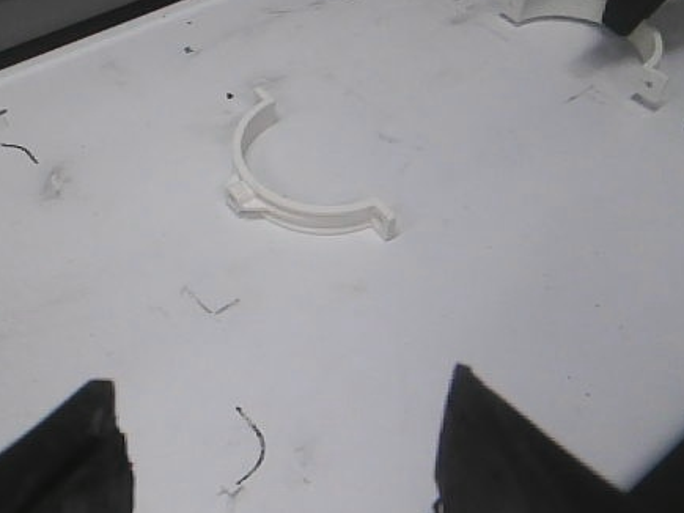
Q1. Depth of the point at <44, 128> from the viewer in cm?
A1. 52.5

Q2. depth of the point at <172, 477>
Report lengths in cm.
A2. 37.2

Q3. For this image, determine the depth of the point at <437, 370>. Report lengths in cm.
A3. 42.4

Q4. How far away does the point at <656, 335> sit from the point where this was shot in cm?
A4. 45.0

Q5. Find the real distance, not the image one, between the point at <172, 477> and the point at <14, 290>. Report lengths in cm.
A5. 15.2

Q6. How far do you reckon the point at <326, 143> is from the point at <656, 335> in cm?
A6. 24.0

